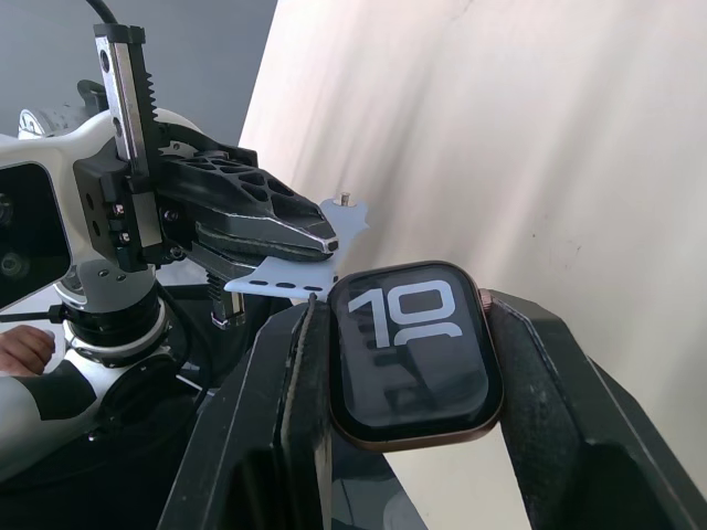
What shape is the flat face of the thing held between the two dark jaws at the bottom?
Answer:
It is a rectangle with rounded corners.
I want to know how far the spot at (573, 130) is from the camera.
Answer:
Maybe 15.3 cm.
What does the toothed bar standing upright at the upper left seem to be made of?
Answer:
It seems to be made of metal, with dark and shiny surfaces.
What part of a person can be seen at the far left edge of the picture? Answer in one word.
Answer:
Hand
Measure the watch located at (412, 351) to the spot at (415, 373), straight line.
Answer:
I'd say 0.5 cm.
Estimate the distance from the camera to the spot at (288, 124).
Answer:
It's roughly 46.4 cm from the lens.
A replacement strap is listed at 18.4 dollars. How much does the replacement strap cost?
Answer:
18.4 dollars
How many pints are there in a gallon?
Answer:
8 pints
